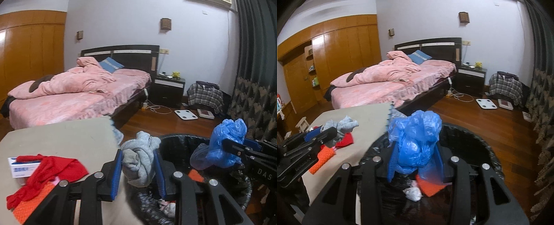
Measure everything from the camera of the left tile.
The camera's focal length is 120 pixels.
In the comparison between the black trash bin located at <179, 144> and the surface at <215, 115>, the closer to the camera is the black trash bin located at <179, 144>.
The distance from the camera to the balled grey sock located at <140, 160> is 107 mm.
The depth offset of the surface at <91, 123> relative to the surface at <192, 152> is 89 mm.
Between the surface at <230, 77> and the surface at <71, 185>, the greater distance from the camera belongs to the surface at <230, 77>.
